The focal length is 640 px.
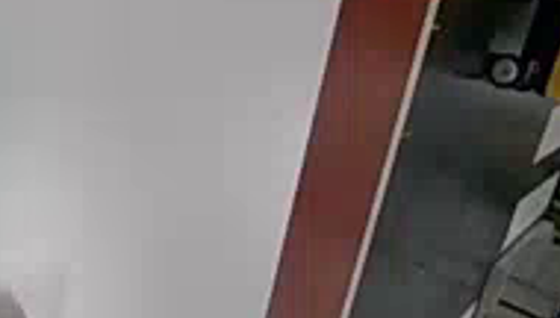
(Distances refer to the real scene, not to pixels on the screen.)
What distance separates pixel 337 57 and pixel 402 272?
1.985 metres

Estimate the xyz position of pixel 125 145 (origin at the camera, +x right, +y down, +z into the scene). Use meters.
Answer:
(-0.084, -0.007, 0.338)

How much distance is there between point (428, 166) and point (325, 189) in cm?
119.1

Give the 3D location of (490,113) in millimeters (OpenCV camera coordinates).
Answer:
(1343, -295, 4367)

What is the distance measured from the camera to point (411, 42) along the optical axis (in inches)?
114.60

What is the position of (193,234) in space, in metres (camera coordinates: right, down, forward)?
(-0.059, 0.050, 0.422)

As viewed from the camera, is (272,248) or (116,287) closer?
(116,287)

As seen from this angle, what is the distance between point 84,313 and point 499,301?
697.2cm

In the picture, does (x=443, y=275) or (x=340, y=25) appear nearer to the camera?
(x=340, y=25)

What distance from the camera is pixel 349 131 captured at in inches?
105.47

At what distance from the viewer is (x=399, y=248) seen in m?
3.757

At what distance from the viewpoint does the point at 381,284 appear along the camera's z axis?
12.176 ft

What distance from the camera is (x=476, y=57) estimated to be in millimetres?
3736

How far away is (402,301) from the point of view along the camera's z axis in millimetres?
4208

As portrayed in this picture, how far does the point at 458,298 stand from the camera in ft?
18.139

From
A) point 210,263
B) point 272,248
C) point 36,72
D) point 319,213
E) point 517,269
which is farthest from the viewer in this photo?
point 517,269

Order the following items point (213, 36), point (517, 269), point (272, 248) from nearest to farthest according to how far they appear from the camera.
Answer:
1. point (213, 36)
2. point (272, 248)
3. point (517, 269)

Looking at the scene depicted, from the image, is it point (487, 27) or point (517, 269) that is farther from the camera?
point (517, 269)

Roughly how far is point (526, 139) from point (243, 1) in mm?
5535

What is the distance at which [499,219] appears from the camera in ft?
18.977

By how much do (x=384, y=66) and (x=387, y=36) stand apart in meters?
0.135

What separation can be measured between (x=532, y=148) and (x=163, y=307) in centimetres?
591.8

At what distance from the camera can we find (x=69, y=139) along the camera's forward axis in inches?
11.88
